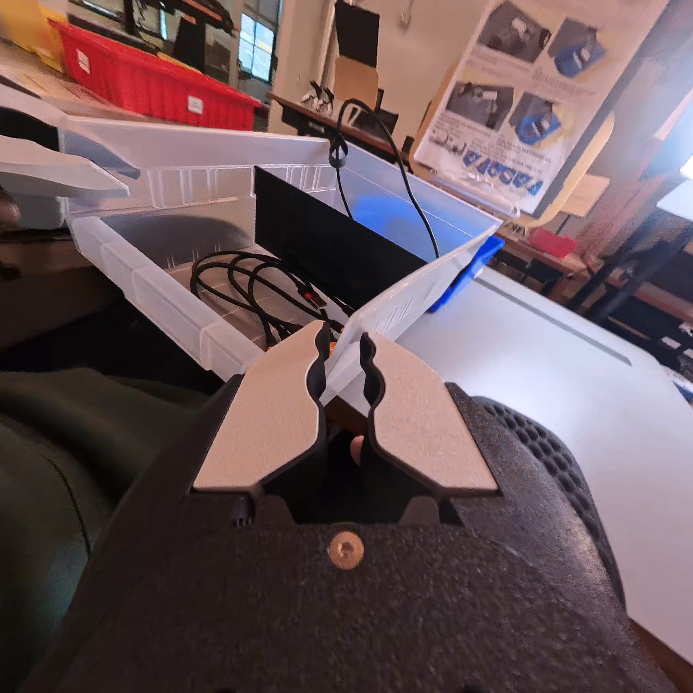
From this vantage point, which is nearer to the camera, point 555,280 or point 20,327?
point 20,327

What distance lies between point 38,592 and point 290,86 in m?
6.075

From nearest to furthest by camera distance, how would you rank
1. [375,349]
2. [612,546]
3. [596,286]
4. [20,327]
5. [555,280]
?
[375,349], [612,546], [20,327], [596,286], [555,280]

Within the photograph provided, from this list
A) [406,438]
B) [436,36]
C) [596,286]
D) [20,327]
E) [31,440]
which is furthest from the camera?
[436,36]

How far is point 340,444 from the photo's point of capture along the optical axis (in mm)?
242

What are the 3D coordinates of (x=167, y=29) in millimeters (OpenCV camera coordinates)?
(-2471, -4382, 4018)

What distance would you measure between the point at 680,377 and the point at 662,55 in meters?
4.478

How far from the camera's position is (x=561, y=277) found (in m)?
1.727

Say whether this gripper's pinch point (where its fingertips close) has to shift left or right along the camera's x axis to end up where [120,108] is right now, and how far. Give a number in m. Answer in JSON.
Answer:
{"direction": "left", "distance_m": 0.524}

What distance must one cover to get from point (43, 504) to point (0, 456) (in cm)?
3.5

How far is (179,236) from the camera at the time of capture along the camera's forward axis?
25.4 centimetres

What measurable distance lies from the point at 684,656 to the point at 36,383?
466 mm

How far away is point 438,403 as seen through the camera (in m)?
0.084

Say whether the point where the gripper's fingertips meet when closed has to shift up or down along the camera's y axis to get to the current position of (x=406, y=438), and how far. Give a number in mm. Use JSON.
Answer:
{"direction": "down", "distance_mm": 32}

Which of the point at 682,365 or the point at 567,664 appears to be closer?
the point at 567,664

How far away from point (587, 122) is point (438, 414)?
0.783m

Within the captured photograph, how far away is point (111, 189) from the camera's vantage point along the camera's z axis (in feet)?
0.582

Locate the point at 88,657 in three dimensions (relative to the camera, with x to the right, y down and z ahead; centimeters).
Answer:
(-3.5, 4.2, 3.9)

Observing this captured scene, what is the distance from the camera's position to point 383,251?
225 millimetres

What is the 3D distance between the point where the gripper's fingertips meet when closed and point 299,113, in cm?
257.8

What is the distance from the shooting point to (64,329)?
30.7 cm

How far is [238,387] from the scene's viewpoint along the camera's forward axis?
0.296 ft

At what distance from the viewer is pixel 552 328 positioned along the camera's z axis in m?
0.619

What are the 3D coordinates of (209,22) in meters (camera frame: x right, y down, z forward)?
(-1.197, -2.823, 2.534)

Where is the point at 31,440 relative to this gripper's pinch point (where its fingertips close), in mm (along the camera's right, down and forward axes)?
(-174, 60, 17)

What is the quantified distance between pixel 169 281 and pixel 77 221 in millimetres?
85

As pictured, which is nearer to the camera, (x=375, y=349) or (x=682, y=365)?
(x=375, y=349)
